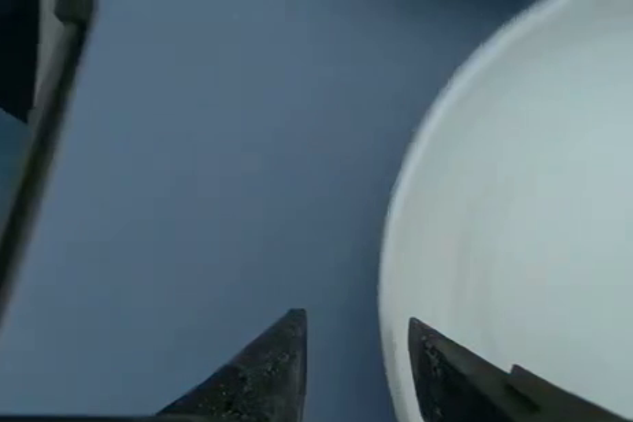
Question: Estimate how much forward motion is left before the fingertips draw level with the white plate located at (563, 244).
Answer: About 0.034 meters.

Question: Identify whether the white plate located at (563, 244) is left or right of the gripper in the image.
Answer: Easy: right.

